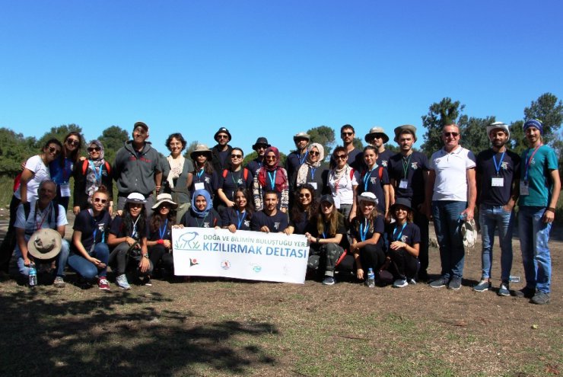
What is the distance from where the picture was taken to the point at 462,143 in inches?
1730

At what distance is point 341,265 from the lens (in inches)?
286

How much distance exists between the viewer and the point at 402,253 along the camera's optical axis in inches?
276

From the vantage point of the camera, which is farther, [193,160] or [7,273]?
[193,160]

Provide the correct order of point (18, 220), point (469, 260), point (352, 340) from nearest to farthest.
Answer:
point (352, 340), point (18, 220), point (469, 260)

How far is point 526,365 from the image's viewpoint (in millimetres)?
4160

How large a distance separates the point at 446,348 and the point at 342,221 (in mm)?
3126

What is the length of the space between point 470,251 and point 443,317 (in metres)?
6.25

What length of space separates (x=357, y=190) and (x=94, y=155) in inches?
163

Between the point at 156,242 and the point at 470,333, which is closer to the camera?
the point at 470,333

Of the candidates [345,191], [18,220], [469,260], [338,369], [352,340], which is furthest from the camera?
[469,260]

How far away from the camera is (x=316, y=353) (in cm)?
430

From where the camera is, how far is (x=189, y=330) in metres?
4.84

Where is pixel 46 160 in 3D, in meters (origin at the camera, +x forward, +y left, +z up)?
(6.90, 3.30, 0.39)

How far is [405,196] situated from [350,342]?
129 inches

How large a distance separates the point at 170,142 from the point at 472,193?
487 cm

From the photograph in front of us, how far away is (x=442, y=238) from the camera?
6.97 metres

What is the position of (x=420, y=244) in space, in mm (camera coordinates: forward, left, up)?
(7363, -2075, -841)

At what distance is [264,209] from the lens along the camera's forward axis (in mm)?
7570

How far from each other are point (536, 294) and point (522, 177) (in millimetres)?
1516

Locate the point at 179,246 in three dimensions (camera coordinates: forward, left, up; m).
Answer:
(7.21, 1.49, -0.85)

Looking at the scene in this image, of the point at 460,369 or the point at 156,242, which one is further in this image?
the point at 156,242

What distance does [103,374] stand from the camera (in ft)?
12.1
